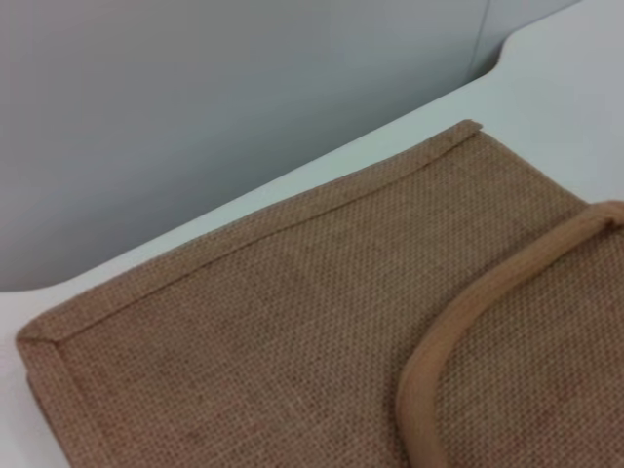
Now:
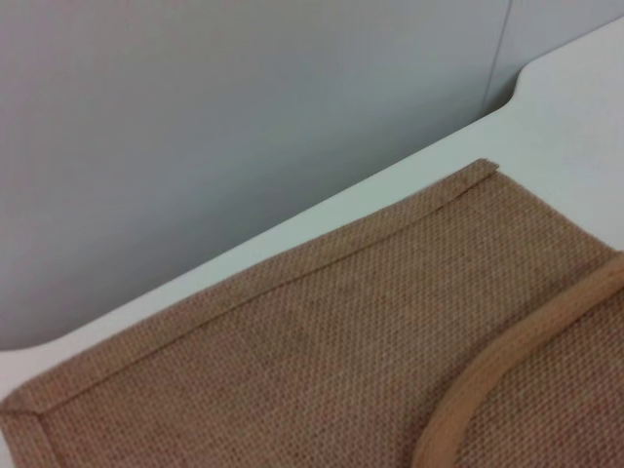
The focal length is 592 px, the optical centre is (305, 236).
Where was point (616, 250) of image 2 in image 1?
[588, 203]
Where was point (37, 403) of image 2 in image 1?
[54, 332]
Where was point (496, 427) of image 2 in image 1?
[475, 358]
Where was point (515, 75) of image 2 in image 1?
[500, 44]
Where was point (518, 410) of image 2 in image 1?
[494, 344]
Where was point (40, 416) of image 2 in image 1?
[57, 344]
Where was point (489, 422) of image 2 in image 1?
[468, 354]
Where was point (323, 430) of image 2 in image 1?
[318, 358]
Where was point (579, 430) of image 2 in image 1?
[550, 361]
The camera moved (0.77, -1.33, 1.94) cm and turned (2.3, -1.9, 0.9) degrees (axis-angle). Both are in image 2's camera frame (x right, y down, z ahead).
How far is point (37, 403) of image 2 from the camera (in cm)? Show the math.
In image 1: (54, 332)
Lens distortion: small
Without the rotation = (54, 332) rotated by (-2.3, 1.9, -0.9) degrees = (77, 359)
Shift in y = 359 − 403 = -44 px
Pixels from centre = 359 − 236 = 123 px
Depth = (focal length × move down − pixels from centre × move ahead) ÷ shift = (592 × (-1.33) − 123 × 1.94) ÷ (-44) = (-787.36 − 238.62) ÷ (-44) = -1025.98 ÷ (-44) = 23.3 cm
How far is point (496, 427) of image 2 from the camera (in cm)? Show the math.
In image 1: (475, 358)
Lens distortion: small
Without the rotation = (475, 358) rotated by (-2.3, 1.9, -0.9) degrees = (500, 381)
Shift in y = 381 − 427 = -46 px
Pixels from centre = 381 − 236 = 145 px
Depth = (focal length × move down − pixels from centre × move ahead) ÷ shift = (592 × (-1.33) − 145 × 1.94) ÷ (-46) = (-787.36 − 281.3) ÷ (-46) = -1068.66 ÷ (-46) = 23.2 cm
